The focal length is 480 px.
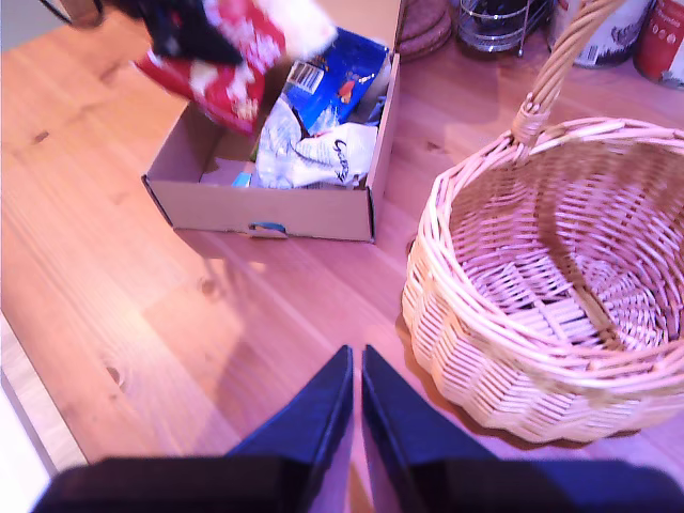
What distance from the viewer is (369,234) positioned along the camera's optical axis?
42.0 centimetres

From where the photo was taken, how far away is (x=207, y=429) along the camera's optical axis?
0.341 meters

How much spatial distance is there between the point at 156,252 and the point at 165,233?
2.3 centimetres

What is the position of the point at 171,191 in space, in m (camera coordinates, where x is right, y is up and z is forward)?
(-0.150, 0.057, 0.410)

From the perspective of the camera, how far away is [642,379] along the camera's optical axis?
216 mm

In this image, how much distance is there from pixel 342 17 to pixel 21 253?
41.8cm

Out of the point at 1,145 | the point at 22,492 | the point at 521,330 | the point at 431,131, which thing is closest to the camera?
the point at 521,330

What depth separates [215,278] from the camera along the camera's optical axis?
42.3 centimetres

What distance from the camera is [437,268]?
25.4cm

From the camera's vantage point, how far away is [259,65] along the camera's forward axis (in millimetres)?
430

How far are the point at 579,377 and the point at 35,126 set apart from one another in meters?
0.652

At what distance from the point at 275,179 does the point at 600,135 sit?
0.249 meters

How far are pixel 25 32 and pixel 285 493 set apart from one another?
946 millimetres

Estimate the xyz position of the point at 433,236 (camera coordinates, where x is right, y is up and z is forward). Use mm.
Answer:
(47, 13, 268)

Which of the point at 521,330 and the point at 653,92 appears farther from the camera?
the point at 653,92

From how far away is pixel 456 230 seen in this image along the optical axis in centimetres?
36.2

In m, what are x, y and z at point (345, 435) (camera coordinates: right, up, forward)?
(-0.001, -0.040, 0.109)

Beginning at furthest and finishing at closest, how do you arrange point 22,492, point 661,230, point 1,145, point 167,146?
point 1,145
point 167,146
point 661,230
point 22,492

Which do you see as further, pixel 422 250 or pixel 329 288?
pixel 329 288

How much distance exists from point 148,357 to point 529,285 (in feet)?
0.995

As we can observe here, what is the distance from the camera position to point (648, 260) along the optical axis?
372mm

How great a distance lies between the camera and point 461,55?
23.66 inches

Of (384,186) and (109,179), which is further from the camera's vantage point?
(109,179)
